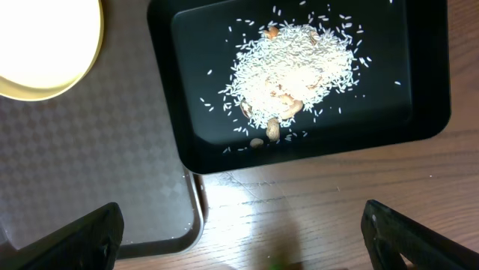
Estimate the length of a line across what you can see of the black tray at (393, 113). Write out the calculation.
Physical size ≈ 28.1 cm
Edge pixels: (164, 87), (448, 77)
Size in the image = √((448 - 164)² + (87 - 77)²) = 284 px
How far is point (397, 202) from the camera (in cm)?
29.1
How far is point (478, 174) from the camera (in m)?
0.278
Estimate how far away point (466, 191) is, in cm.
28.2
